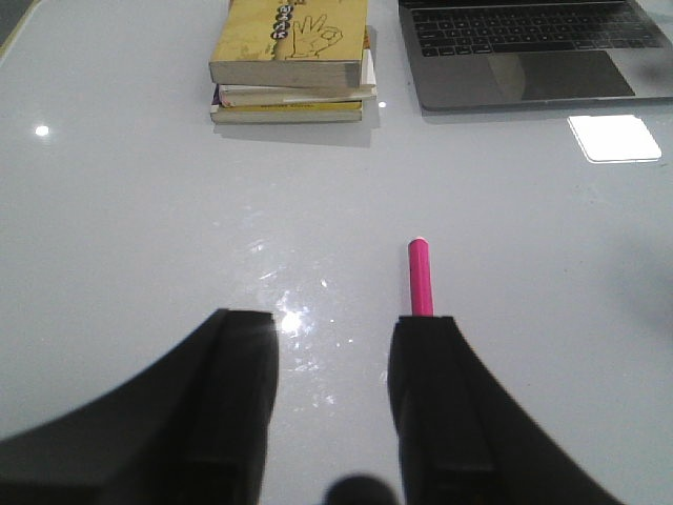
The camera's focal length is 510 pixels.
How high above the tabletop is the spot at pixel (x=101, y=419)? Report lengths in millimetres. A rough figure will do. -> 265mm
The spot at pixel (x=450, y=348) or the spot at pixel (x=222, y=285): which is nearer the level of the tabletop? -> The spot at pixel (x=222, y=285)
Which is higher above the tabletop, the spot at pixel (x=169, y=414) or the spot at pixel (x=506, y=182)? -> The spot at pixel (x=169, y=414)
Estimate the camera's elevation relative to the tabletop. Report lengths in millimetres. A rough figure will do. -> 336mm
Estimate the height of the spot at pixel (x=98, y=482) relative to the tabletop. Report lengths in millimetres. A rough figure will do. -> 273mm
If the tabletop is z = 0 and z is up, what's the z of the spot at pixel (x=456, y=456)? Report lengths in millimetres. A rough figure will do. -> 259mm
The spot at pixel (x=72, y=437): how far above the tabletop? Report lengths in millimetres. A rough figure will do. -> 268mm
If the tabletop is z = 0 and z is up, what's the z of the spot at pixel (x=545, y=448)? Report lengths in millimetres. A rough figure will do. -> 258mm
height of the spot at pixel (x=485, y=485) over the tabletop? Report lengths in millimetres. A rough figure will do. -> 259mm
